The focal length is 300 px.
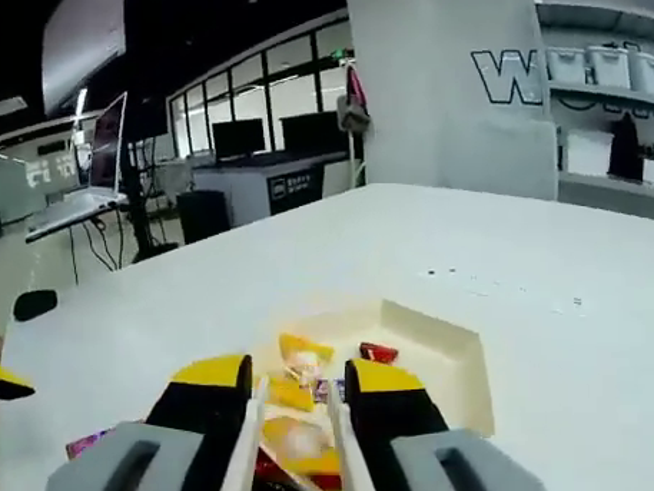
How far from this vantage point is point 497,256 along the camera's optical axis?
0.462 meters

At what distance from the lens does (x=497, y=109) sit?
1994 millimetres

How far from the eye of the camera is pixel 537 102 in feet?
5.744

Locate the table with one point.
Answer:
[618,334]

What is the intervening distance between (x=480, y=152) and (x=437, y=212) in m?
1.876

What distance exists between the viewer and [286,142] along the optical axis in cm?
370.2

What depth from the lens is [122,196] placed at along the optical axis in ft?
1.821

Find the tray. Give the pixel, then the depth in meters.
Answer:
(448,364), 0.253 meters

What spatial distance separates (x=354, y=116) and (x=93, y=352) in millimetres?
2553

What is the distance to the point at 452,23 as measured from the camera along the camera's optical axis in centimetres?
187.6

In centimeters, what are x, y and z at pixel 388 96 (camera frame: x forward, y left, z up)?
(236.8, -56.4, 127.8)

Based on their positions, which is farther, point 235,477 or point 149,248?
point 149,248

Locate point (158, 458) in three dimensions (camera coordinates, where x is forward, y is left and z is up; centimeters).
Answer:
(4.4, 3.3, -4.6)

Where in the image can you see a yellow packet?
(299, 437)

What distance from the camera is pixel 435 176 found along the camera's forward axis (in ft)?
7.944

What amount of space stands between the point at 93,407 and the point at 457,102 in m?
2.704

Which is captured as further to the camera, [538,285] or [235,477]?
[538,285]

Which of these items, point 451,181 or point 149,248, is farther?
point 451,181

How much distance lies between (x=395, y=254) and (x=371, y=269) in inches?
2.80

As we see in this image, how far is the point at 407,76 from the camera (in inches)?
87.42
